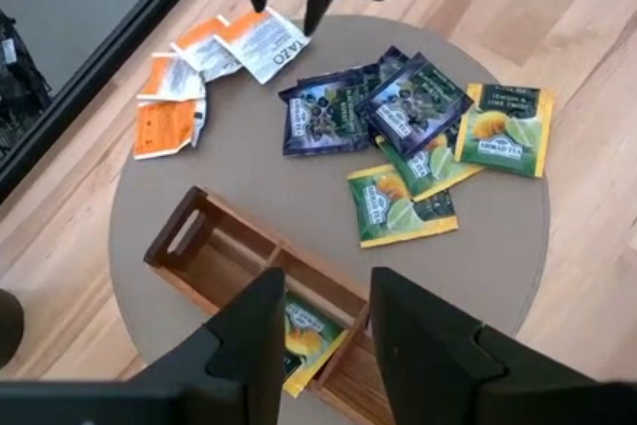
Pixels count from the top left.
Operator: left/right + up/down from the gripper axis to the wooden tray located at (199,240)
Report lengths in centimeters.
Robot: Left: 8.5 cm, down: 10.6 cm.
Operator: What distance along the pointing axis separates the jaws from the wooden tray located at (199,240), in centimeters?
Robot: Around 27.0 cm.
